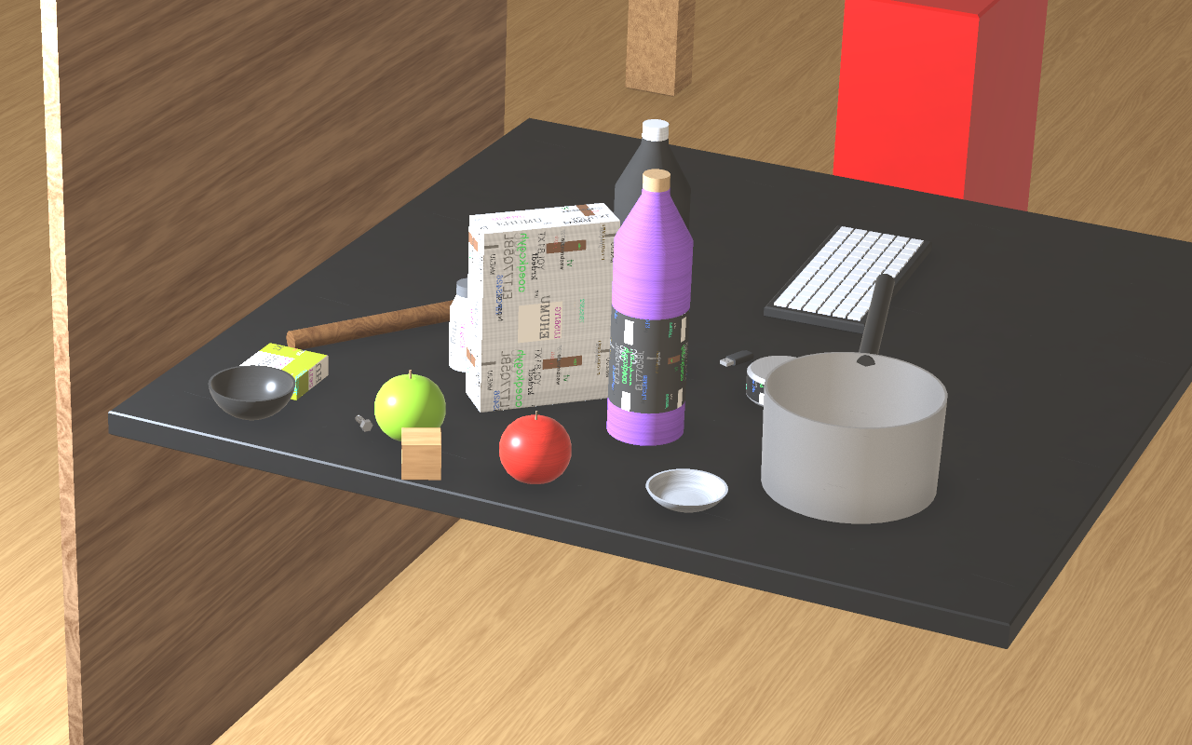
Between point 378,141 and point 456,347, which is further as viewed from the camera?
point 378,141

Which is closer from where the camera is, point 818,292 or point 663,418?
point 663,418

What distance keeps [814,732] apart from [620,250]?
962 millimetres

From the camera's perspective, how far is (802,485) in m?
3.448

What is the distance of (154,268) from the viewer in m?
3.757

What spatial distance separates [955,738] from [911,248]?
65.5 cm

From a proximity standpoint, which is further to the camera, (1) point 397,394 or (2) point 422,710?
(2) point 422,710

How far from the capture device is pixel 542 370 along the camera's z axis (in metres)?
3.672

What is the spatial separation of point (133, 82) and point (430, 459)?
0.563m

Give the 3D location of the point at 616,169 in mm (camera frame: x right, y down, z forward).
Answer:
(28, -280, 4399)

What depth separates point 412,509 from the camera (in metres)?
4.582

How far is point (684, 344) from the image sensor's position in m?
3.579

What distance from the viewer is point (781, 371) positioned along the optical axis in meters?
3.541

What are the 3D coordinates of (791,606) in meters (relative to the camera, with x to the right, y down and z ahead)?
(0.277, 0.333, 4.538)

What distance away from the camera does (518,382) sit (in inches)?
144.41

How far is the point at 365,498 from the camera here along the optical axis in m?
4.428

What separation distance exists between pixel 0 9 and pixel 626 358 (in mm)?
3609
